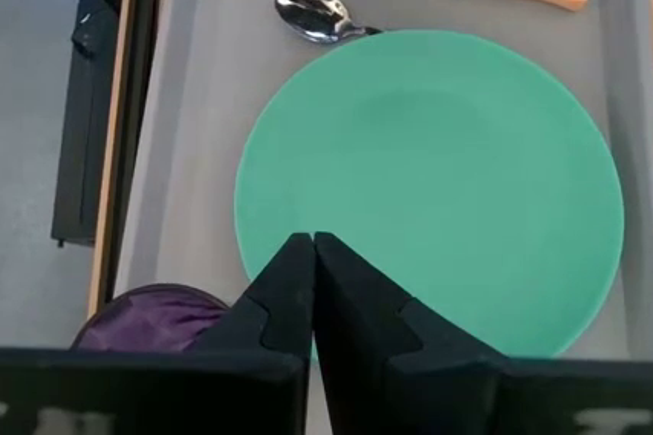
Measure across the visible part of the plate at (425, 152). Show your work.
True span ~ 24.8 cm
Edges: (256, 125), (621, 234)
Apparent span = sqrt((621 - 256)**2 + (234 - 125)**2) = 381 px
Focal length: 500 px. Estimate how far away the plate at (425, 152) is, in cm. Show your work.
Distance = focal length * true span / apparent span = 500 * 24.8 / 381 = 32.5 cm
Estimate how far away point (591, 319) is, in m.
0.29
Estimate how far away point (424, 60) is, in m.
0.37
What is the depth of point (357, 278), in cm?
8.1
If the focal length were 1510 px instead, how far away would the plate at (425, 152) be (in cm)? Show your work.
Distance = focal length * true span / apparent span = 1510 * 24.8 / 381 = 98.3 cm
